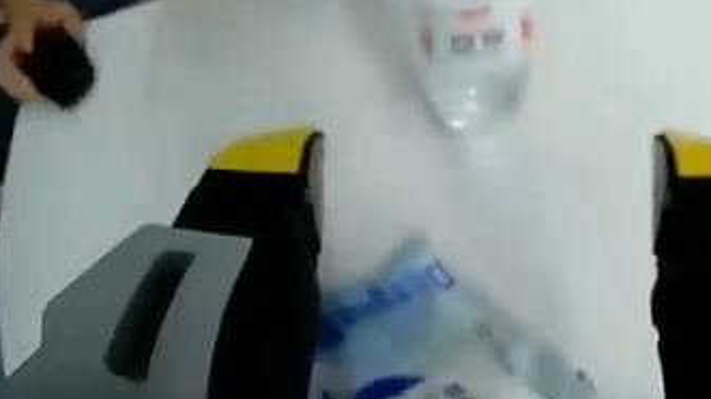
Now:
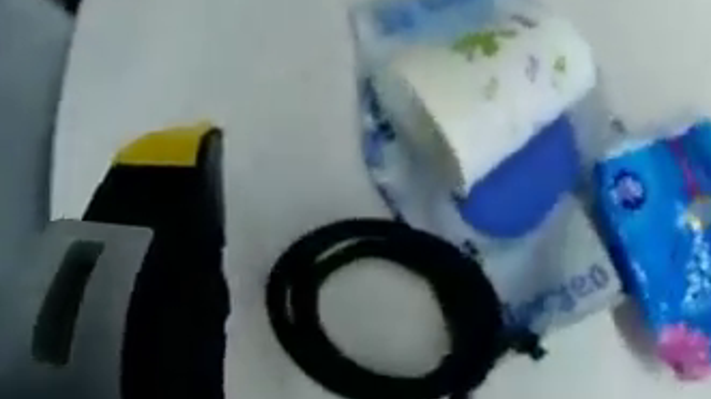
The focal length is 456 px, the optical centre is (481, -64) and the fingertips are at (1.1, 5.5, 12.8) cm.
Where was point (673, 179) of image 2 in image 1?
out of view
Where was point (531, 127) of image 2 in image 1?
out of view
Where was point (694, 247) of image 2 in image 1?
out of view
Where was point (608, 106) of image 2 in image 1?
out of view
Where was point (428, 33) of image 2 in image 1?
[351, 360]
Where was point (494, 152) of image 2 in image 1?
out of view
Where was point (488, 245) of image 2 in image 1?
out of view
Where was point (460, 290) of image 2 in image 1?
out of view
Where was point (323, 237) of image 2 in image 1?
out of view
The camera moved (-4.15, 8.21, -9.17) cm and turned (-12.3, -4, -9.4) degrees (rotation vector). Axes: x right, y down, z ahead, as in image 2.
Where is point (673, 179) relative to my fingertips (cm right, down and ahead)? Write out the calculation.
Same point in image 1: out of view, so can't triangulate
Depth: about 18.4 cm
Right of the camera: about 9.3 cm
Down from the camera: about 11.8 cm
Offset = (right, down, depth) - fingertips = (9.3, 11.8, 18.4) - (1.1, 5.5, 12.8) = (8.2, 6.3, 5.6) cm
Would the fingertips close on that exact spot? no
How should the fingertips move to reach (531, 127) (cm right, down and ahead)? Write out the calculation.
Same point in image 1: out of view, so can't triangulate
Depth: about 17.9 cm
Right of the camera: about 2.1 cm
Down from the camera: about 8.1 cm
Offset = (right, down, depth) - fingertips = (2.1, 8.1, 17.9) - (1.1, 5.5, 12.8) = (1.0, 2.6, 5.1) cm
Would the fingertips close on that exact spot? no
